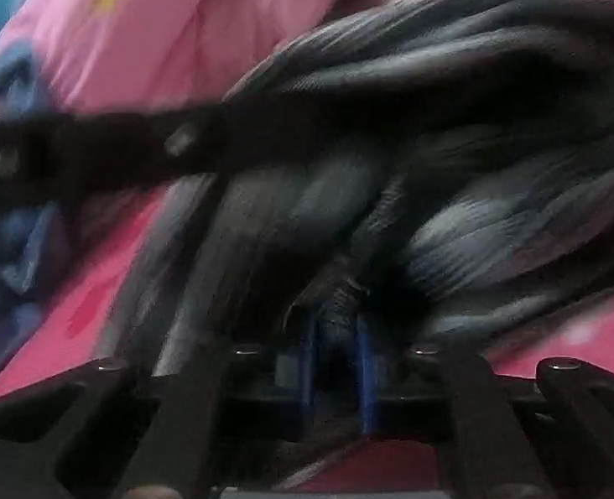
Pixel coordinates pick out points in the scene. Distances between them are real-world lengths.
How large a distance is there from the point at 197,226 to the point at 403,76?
58 mm

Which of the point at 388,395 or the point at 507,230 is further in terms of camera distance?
the point at 507,230

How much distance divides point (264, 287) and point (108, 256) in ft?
1.595

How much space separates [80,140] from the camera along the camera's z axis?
0.360 ft

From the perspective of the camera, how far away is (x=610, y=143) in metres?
0.132

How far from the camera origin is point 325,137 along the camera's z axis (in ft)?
0.466

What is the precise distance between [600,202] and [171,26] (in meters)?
0.548

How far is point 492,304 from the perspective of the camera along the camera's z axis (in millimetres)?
142

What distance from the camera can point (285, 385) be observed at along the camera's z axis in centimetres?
9.5

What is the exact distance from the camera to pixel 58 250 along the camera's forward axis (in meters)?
0.607

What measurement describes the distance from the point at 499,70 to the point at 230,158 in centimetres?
6.4

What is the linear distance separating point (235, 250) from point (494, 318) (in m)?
0.062

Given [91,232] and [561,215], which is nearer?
[561,215]

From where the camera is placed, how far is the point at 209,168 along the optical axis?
135 mm

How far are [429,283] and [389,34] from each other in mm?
58

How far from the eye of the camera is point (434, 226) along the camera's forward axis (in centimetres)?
14.2

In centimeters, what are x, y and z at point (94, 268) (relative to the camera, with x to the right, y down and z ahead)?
(-20.6, 2.2, 58.6)

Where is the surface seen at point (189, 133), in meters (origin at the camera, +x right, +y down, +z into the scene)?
(-0.024, -0.024, 0.127)

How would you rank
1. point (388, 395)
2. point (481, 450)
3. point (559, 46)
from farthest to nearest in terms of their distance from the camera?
1. point (559, 46)
2. point (388, 395)
3. point (481, 450)

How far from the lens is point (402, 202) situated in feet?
0.469

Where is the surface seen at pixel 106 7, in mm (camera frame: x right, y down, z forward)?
(-195, -226, 546)

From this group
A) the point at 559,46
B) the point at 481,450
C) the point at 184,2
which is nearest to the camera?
the point at 481,450

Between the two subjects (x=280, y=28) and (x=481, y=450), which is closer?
(x=481, y=450)
